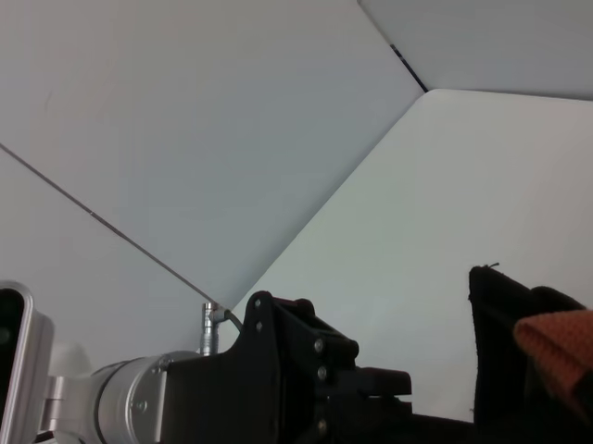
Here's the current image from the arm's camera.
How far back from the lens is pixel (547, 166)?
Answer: roughly 50.9 cm
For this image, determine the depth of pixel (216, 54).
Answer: roughly 63.7 cm
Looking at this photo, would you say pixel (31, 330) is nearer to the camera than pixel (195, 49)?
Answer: yes
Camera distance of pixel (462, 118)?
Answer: roughly 65.2 cm
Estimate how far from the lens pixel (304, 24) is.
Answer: roughly 66.8 cm
